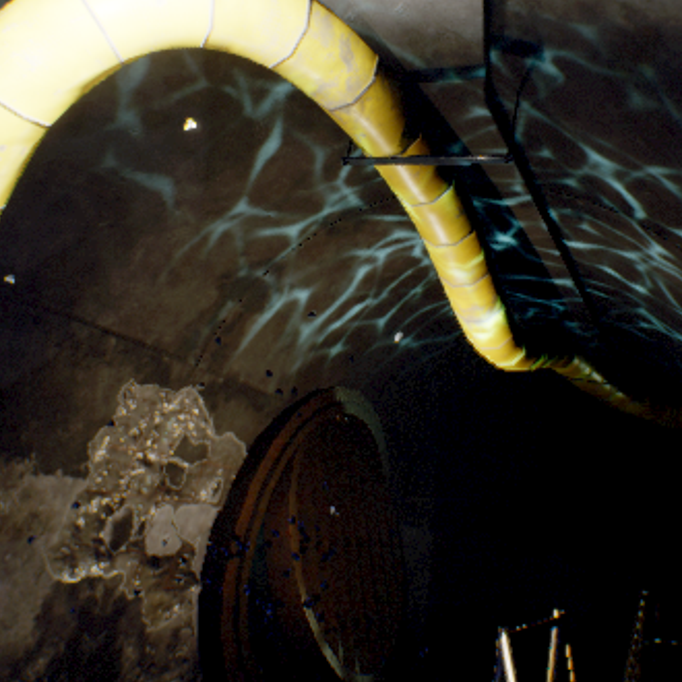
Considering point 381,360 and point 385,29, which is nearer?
point 385,29

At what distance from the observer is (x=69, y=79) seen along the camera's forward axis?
2.56 m

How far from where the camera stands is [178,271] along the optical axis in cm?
496

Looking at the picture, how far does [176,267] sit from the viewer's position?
4.92 meters

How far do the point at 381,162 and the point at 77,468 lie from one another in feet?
9.77

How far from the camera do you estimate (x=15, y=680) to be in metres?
4.81

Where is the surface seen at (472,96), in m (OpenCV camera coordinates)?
(0.74, -1.38, 3.48)

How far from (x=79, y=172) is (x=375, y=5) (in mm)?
2217

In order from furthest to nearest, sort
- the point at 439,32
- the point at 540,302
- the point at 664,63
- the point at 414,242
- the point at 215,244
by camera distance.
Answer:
the point at 540,302 > the point at 414,242 > the point at 215,244 > the point at 439,32 > the point at 664,63

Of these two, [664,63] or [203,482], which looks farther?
[203,482]

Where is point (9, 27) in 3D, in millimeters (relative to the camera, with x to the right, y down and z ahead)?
(-1260, -1199, 2430)

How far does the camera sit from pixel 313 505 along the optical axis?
6769 mm

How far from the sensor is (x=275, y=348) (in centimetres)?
627

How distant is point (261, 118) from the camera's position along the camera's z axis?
4.15 m

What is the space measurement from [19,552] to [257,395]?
7.48 feet

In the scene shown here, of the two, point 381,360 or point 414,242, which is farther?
point 381,360

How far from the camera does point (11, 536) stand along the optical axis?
4574 millimetres

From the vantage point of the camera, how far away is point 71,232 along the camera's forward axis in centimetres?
433

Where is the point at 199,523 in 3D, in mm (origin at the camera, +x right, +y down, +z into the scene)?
(-1169, 1469, 6090)

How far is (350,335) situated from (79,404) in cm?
290

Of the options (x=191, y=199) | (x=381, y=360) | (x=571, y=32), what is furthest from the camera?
(x=381, y=360)

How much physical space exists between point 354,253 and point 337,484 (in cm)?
270

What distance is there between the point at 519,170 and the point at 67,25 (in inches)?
112
